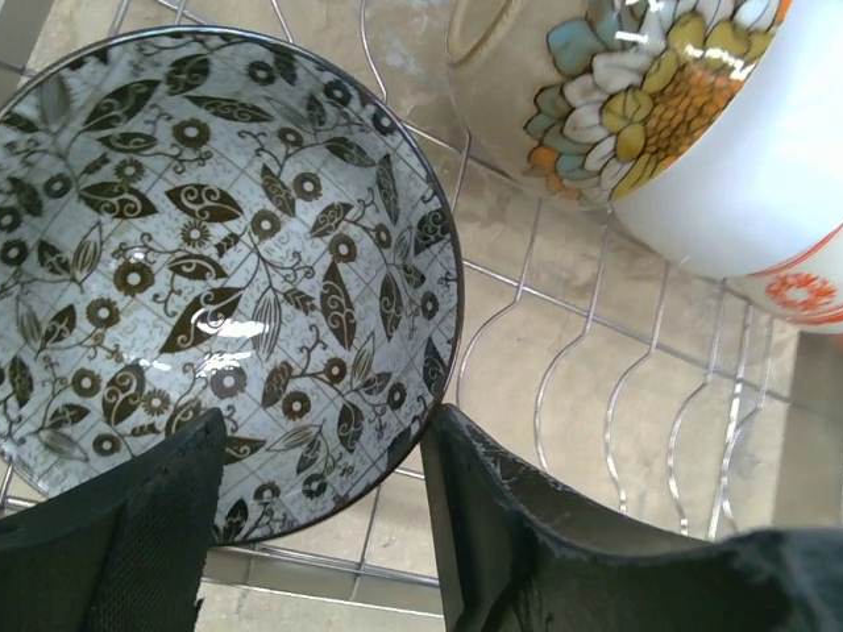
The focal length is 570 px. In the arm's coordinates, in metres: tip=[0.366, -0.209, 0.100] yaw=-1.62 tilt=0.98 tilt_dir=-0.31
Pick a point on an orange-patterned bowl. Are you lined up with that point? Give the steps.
Orange-patterned bowl: at (837, 290)
Going straight down, the gripper lands at: (263, 403)
Gap right in the picture ≈ 0.206 m
Gap up in the picture ≈ 0.045 m
Picture right, in the arm's axes = (cos(yaw), sin(yaw)) = (cos(-1.62), sin(-1.62)) = (-0.049, -0.999)
Picture up, in the arm's axes = (-sin(yaw), cos(yaw)) = (0.999, -0.049)
Move = gap right × picture right + gap up × picture up = 0.206 × (-0.049, -0.999) + 0.045 × (0.999, -0.049) = (0.035, -0.208) m
Goal = tip + move = (0.366, -0.209) + (0.035, -0.208) = (0.401, -0.417) m
Distance to move = √(0.035² + (-0.208)²) = 0.211 m
Lined up (within 0.02 m)? 0.211 ≥ 0.02, so no
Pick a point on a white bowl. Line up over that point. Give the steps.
White bowl: at (779, 171)
Going straight down, the gripper lands at: (263, 403)
Gap right in the picture ≈ 0.141 m
Gap up in the picture ≈ 0.077 m
Picture right, in the arm's axes = (cos(yaw), sin(yaw)) = (cos(-1.62), sin(-1.62)) = (-0.049, -0.999)
Picture up, in the arm's axes = (-sin(yaw), cos(yaw)) = (0.999, -0.049)
Move = gap right × picture right + gap up × picture up = 0.141 × (-0.049, -0.999) + 0.077 × (0.999, -0.049) = (0.070, -0.145) m
Goal = tip + move = (0.366, -0.209) + (0.070, -0.145) = (0.436, -0.354) m
Distance to move = √(0.070² + (-0.145)²) = 0.161 m
Lined up before moving (within 0.02 m)? 0.161 ≥ 0.02, so no
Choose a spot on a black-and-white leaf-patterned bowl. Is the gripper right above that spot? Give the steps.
Black-and-white leaf-patterned bowl: at (200, 260)
Going straight down, the gripper lands at: (263, 403)
Gap right in the picture ≈ -0.032 m
Gap up in the picture ≈ 0.043 m
Picture right, in the arm's axes = (cos(yaw), sin(yaw)) = (cos(-1.62), sin(-1.62)) = (-0.049, -0.999)
Picture up, in the arm's axes = (-sin(yaw), cos(yaw)) = (0.999, -0.049)
Move = gap right × picture right + gap up × picture up = -0.032 × (-0.049, -0.999) + 0.043 × (0.999, -0.049) = (0.045, 0.030) m
Goal = tip + move = (0.366, -0.209) + (0.045, 0.030) = (0.411, -0.179) m
Distance to move = √(0.045² + 0.030²) = 0.054 m
Lined up (within 0.02 m)? 0.054 ≥ 0.02, so no
